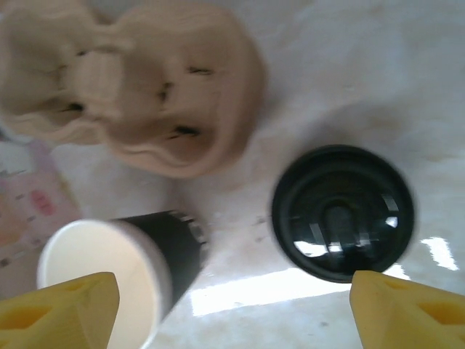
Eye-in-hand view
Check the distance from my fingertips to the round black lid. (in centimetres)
10.8cm
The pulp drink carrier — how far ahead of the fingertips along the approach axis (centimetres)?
14.5cm
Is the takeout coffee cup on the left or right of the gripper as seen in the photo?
left
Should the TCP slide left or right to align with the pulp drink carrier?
left
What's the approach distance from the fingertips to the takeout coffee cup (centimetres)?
5.6cm
